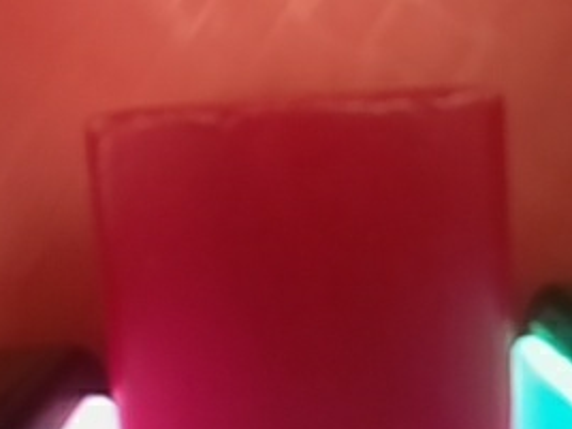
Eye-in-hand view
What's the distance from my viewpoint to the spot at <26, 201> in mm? About 83 millimeters.
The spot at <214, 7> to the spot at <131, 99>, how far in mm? Close to 14 millimeters.
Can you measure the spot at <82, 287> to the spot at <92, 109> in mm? About 21 millimeters.
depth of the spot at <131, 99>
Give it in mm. Close to 80 millimeters.
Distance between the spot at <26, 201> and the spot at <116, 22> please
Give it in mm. Somewhere around 23 millimeters.
